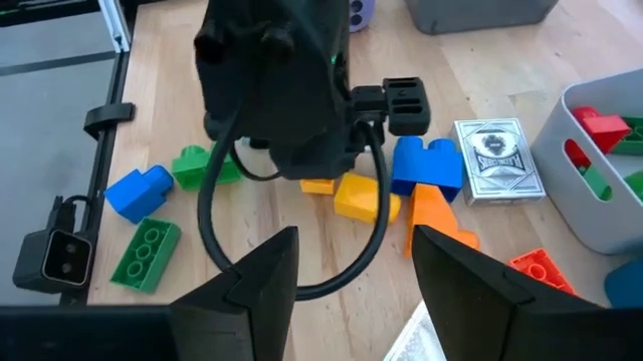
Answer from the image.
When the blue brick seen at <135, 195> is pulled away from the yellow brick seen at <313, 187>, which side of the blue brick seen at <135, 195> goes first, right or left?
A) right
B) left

B) left

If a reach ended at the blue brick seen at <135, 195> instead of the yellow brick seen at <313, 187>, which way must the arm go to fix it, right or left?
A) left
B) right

B) right

